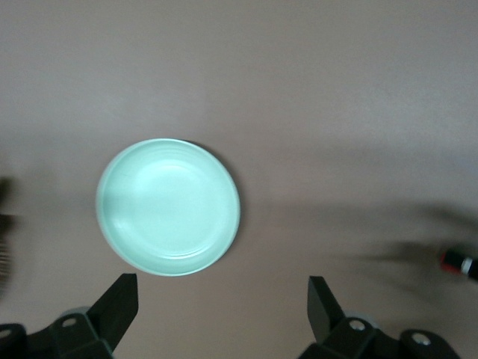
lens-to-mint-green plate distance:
42.6 cm.
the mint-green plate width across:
20.1 cm.
